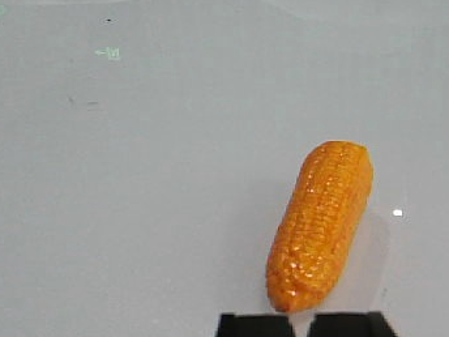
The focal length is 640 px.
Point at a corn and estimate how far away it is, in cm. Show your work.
Position in the image: (309, 252)
Edge pixels: (284, 215), (351, 239)
Apparent span = √((351 − 284)² + (239 − 215)²) = 71 px
True span ≈ 3.9 cm
Distance from the camera = focal length × true span / apparent span = 640 × 3.9 / 71 = 35.2 cm
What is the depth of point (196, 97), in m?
0.56
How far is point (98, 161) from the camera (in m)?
0.47
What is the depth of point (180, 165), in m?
0.47
